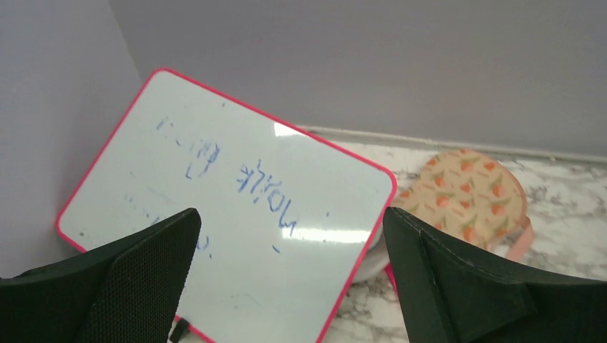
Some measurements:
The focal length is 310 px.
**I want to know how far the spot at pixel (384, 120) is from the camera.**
0.659 m

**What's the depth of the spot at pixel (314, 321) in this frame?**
0.368 m

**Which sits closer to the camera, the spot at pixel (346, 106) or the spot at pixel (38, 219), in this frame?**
The spot at pixel (38, 219)

